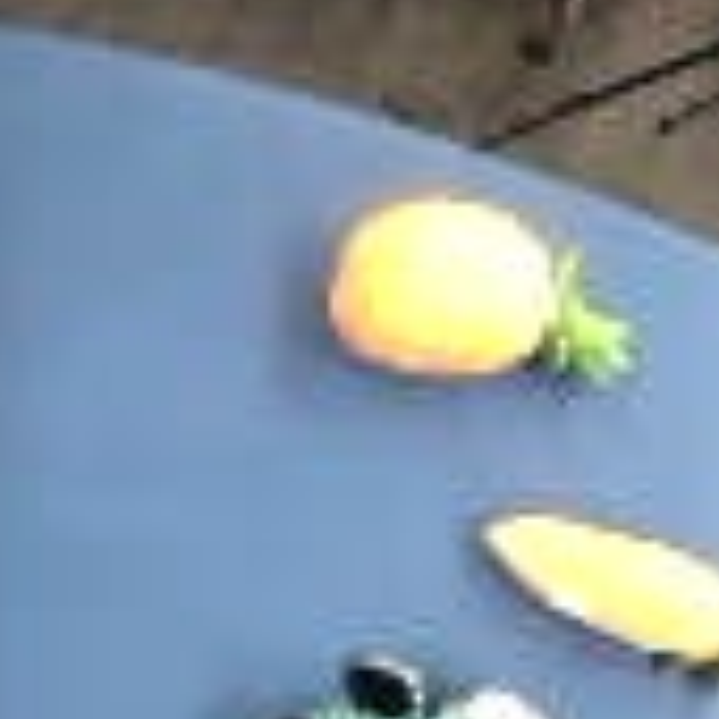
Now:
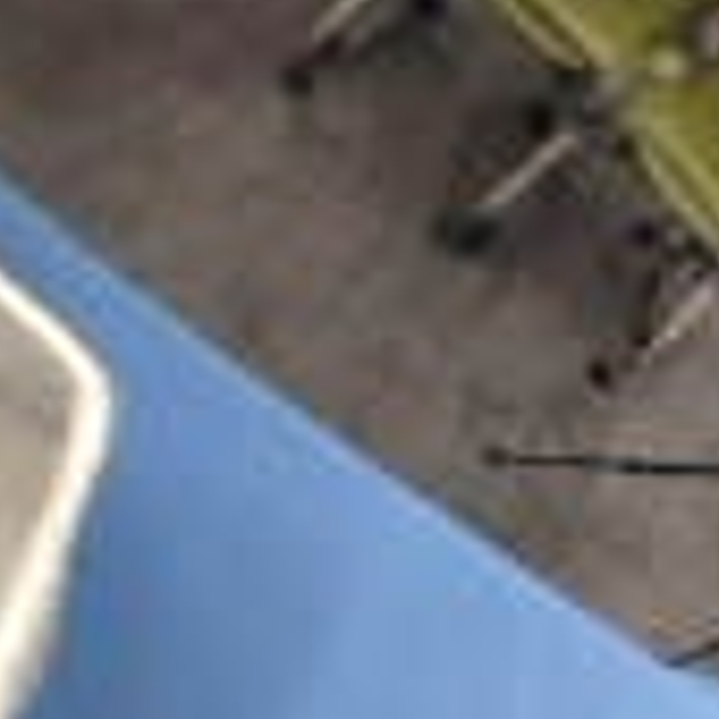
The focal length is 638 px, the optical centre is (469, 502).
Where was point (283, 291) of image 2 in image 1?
hidden
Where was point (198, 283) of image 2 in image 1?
hidden
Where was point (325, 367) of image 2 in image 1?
hidden
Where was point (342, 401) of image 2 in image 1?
hidden
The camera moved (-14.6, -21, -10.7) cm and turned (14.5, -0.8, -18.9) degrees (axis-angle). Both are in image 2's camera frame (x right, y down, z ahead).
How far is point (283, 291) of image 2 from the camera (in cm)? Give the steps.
Same point in image 1: hidden, so can't triangulate
Estimated depth ≈ 101.6 cm
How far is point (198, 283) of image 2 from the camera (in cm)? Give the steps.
Same point in image 1: hidden, so can't triangulate
Estimated depth ≈ 94.2 cm
